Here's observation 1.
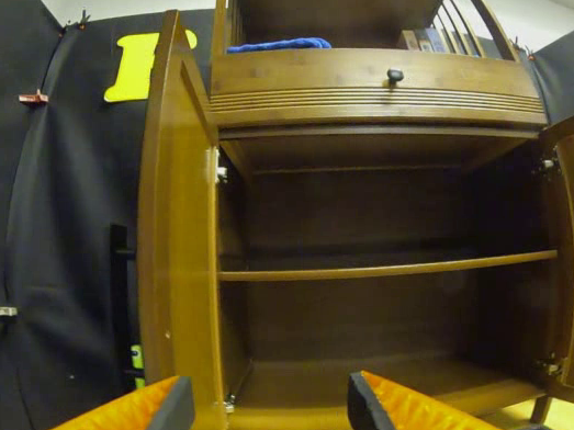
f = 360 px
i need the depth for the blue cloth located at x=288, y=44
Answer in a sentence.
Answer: In camera coordinates, the blue cloth located at x=288, y=44 has a depth of 55.4cm.
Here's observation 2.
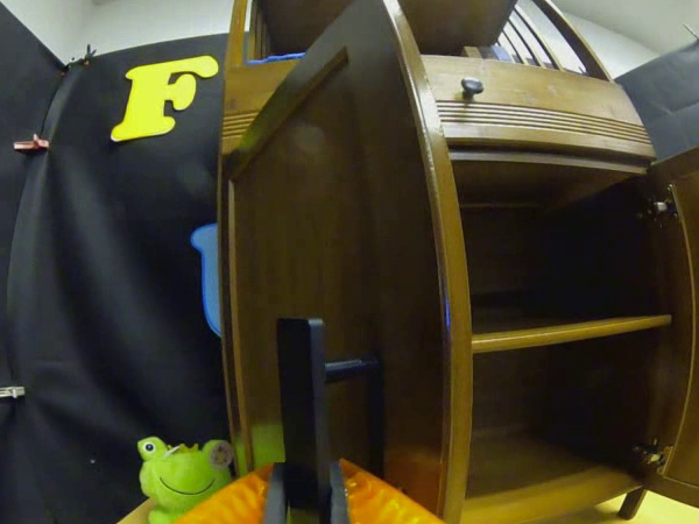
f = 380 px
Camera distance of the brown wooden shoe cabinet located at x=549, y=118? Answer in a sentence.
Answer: The photo places the brown wooden shoe cabinet located at x=549, y=118 at a depth of 38.3cm.
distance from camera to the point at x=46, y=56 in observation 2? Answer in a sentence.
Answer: The photo places the point at x=46, y=56 in observation 2 at a depth of 65.9cm.
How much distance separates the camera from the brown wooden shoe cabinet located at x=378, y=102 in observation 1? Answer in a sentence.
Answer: From where the picture was taken, the brown wooden shoe cabinet located at x=378, y=102 in observation 1 is about 48.8cm away.
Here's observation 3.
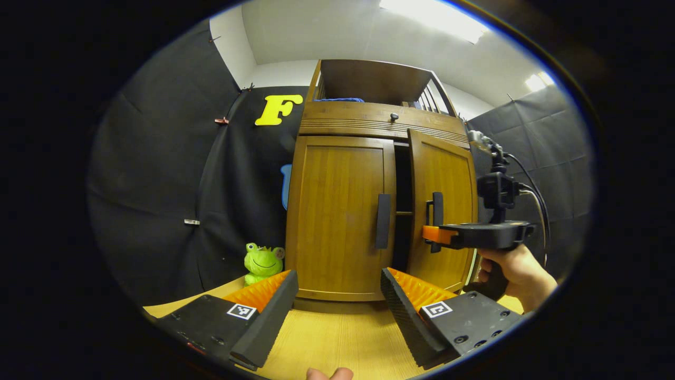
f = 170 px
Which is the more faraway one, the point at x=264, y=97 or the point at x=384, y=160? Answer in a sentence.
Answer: Of the point at x=264, y=97 and the point at x=384, y=160, the camera is farther from the point at x=264, y=97.
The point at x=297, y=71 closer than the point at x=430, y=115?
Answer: No
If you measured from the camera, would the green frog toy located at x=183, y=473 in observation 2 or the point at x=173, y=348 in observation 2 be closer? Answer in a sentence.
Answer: For the green frog toy located at x=183, y=473 in observation 2 versus the point at x=173, y=348 in observation 2, closer to the camera is the green frog toy located at x=183, y=473 in observation 2.
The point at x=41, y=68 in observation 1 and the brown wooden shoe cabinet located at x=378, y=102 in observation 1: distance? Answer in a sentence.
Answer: The real-world distance between the point at x=41, y=68 in observation 1 and the brown wooden shoe cabinet located at x=378, y=102 in observation 1 is approximately 107.2cm.
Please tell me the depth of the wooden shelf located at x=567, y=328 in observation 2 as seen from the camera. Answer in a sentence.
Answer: In camera coordinates, the wooden shelf located at x=567, y=328 in observation 2 has a depth of 38.8cm.
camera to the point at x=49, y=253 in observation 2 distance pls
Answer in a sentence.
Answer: The estimated depth of the point at x=49, y=253 in observation 2 from the camera is 70.6cm.
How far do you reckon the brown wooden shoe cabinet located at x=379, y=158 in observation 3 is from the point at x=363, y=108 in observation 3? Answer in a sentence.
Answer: A string stretched from the brown wooden shoe cabinet located at x=379, y=158 in observation 3 to the point at x=363, y=108 in observation 3 would measure 20.4cm.
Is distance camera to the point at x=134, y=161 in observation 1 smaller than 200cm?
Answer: Yes
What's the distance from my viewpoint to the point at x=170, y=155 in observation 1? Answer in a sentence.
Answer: The estimated depth of the point at x=170, y=155 in observation 1 from the camera is 22.9cm.
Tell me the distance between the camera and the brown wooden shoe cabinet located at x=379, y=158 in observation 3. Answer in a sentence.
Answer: The photo places the brown wooden shoe cabinet located at x=379, y=158 in observation 3 at a depth of 43.8cm.
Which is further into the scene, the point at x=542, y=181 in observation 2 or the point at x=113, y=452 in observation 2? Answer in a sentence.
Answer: Ranking the point at x=542, y=181 in observation 2 and the point at x=113, y=452 in observation 2 by depth, the farther comes out as the point at x=113, y=452 in observation 2.
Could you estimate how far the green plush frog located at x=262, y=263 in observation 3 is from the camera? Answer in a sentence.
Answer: The range from the camera to the green plush frog located at x=262, y=263 in observation 3 is 48.4cm.
